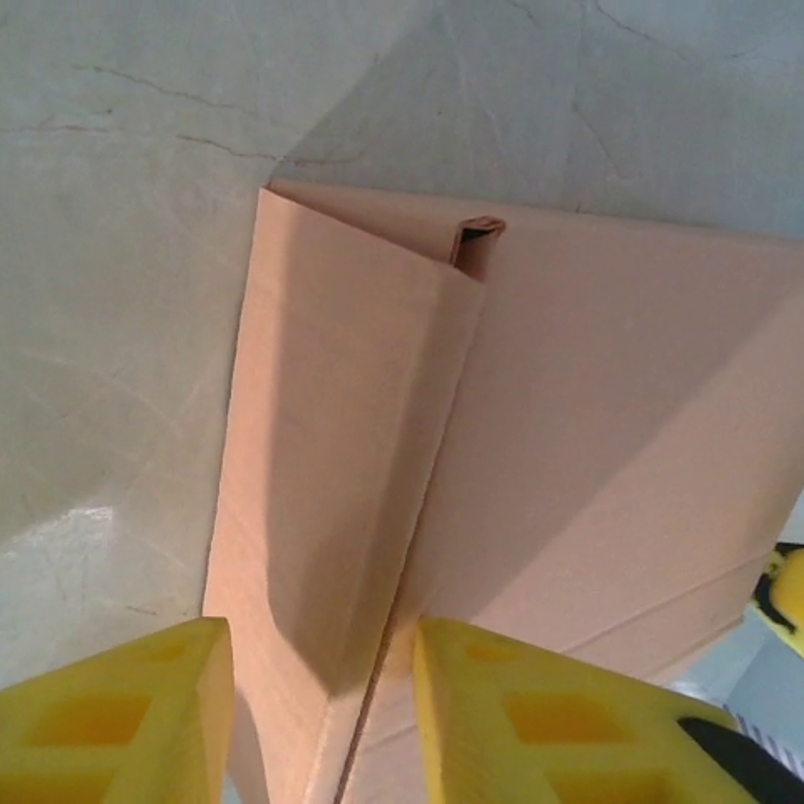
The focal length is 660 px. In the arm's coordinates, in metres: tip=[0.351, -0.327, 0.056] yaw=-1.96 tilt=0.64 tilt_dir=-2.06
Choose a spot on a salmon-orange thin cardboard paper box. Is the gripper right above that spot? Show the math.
Salmon-orange thin cardboard paper box: at (548, 434)
Where the gripper would land: (322, 653)
Gap right in the picture ≈ 0.037 m
Gap up in the picture ≈ 0.025 m
Picture right, in the arm's axes = (cos(yaw), sin(yaw)) = (cos(-1.96), sin(-1.96)) = (-0.379, -0.925)
Picture up, in the arm's axes = (-sin(yaw), cos(yaw)) = (0.925, -0.379)
Move = gap right × picture right + gap up × picture up = 0.037 × (-0.379, -0.925) + 0.025 × (0.925, -0.379) = (0.009, -0.044) m
New position = tip + move = (0.351, -0.327) + (0.009, -0.044) = (0.360, -0.371) m
Distance to move = √(0.009² + (-0.044)²) = 0.045 m
Lined up (within 0.02 m)? 0.045 ≥ 0.02, so no
